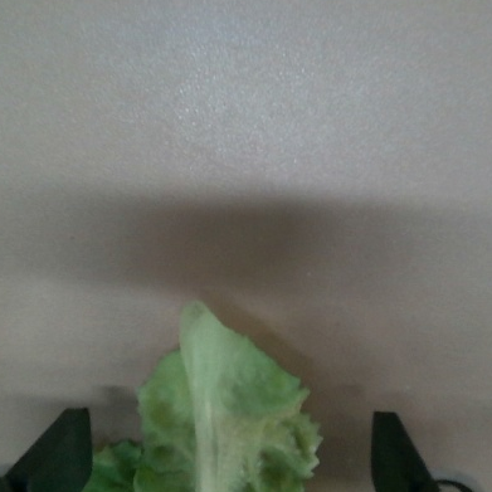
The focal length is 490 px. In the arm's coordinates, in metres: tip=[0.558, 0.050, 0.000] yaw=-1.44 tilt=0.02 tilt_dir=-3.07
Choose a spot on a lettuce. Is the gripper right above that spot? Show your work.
Lettuce: at (219, 471)
Where the gripper would land: (236, 424)
Error right in the image ≈ -0.004 m
Error up in the image ≈ -0.007 m
Image right, in the arm's axes = (cos(yaw), sin(yaw)) = (cos(-1.44), sin(-1.44)) = (0.130, -0.991)
Image up, in the arm's axes = (-sin(yaw), cos(yaw)) = (0.991, 0.130)
Move = error right × image right + error up × image up = -0.004 × (0.130, -0.991) + (-0.007) × (0.991, 0.130) = (-0.007, 0.003) m
Target = tip + move = (0.558, 0.050) + (-0.007, 0.003) = (0.551, 0.053) m
Distance to move = √((-0.007)² + 0.003²) = 0.008 m
Lined up (within 0.02 m)? 0.008 < 0.02, so yes
